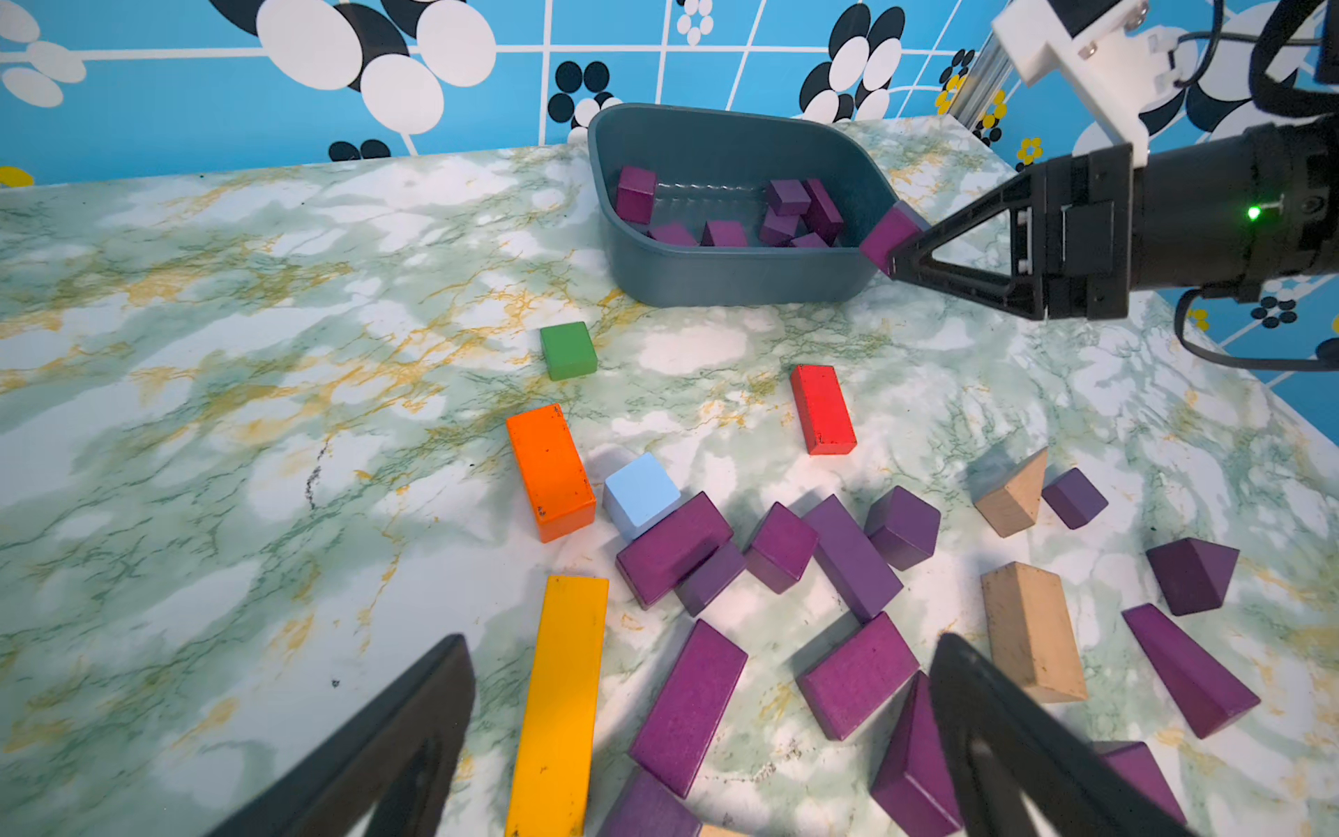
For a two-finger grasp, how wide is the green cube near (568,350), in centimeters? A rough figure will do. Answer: ~3 cm
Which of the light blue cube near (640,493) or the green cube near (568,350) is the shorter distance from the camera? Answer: the light blue cube
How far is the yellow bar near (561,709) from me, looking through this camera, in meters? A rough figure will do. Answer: ~0.20 m
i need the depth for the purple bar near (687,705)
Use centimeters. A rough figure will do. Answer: ~21 cm
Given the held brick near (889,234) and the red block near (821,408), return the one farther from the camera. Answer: the red block
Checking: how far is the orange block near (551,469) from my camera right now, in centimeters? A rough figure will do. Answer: ~24 cm
